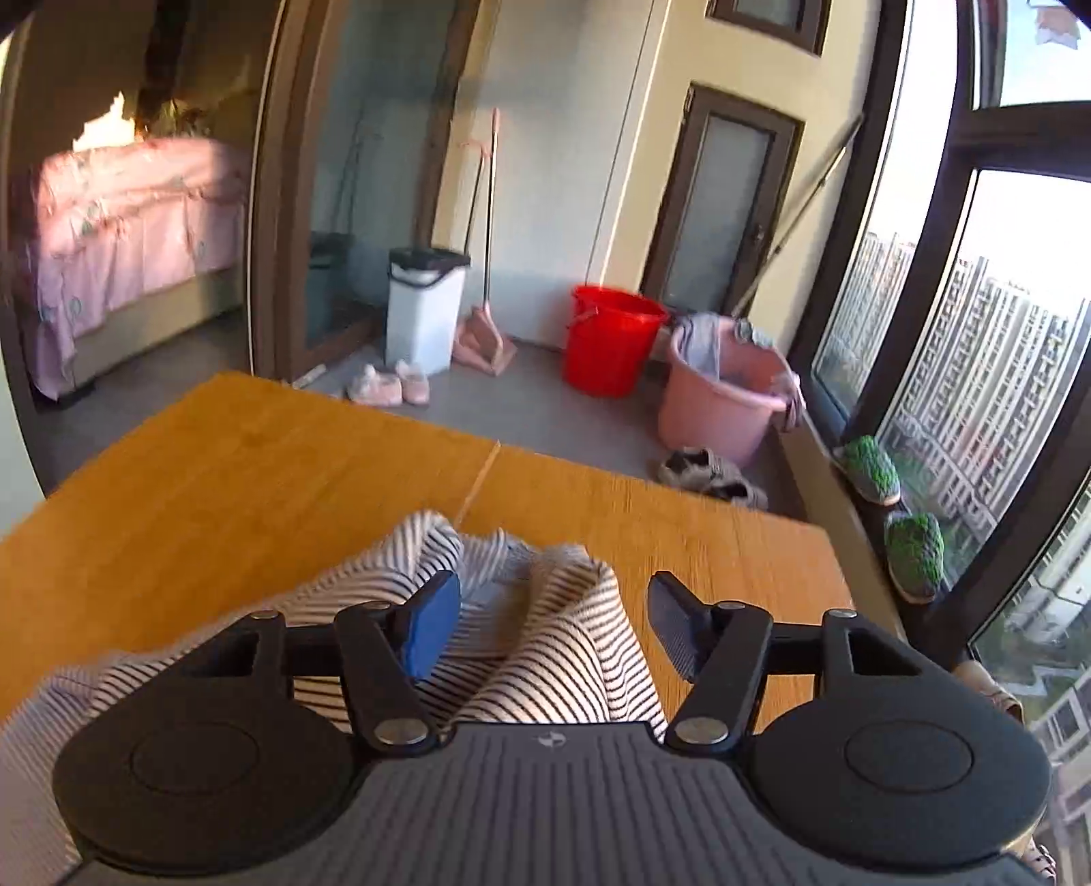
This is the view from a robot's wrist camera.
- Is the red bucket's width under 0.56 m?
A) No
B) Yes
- B
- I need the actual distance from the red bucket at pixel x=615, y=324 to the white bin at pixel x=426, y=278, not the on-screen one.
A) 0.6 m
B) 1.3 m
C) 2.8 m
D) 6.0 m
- A
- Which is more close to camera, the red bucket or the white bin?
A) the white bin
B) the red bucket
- A
